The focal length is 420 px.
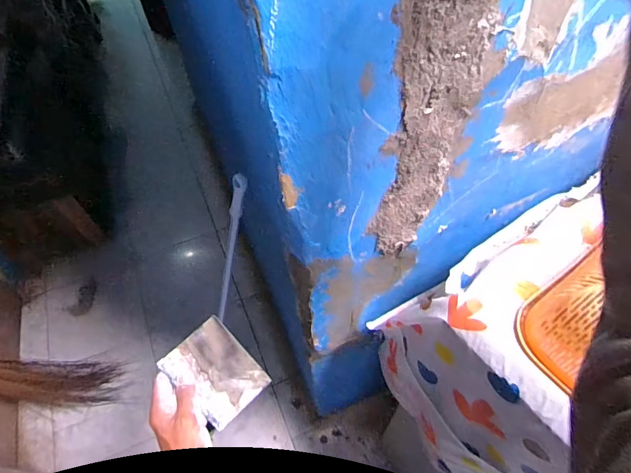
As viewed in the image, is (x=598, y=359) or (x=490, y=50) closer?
(x=598, y=359)

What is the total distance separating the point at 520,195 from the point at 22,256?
201.1 centimetres

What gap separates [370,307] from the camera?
2.593 feet

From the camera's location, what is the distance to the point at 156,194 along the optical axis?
201.0 cm

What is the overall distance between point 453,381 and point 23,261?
1.954m

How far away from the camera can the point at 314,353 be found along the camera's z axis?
868 millimetres

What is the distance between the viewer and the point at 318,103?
1.157ft

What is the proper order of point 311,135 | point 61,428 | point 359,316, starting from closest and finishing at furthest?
point 311,135
point 359,316
point 61,428

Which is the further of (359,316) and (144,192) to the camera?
(144,192)

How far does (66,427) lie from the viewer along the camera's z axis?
5.123ft

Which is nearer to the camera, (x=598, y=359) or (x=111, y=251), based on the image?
(x=598, y=359)

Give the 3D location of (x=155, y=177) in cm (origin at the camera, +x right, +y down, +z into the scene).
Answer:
(-77.6, -28.5, 199.7)

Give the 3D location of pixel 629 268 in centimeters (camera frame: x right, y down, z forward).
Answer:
(18.5, 1.9, 24.8)

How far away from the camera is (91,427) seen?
1596 millimetres

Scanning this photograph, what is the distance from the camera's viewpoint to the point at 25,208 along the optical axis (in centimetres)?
180.8

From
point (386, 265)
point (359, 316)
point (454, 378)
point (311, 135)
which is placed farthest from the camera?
point (359, 316)

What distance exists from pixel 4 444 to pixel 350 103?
1807mm

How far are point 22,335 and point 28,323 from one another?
2.59 inches

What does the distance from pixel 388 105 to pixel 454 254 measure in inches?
17.26

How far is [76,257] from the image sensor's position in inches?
75.84

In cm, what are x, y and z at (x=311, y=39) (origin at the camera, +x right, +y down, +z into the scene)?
(-0.3, -14.4, 30.2)

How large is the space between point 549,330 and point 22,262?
6.829 ft

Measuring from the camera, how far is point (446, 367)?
61.1cm
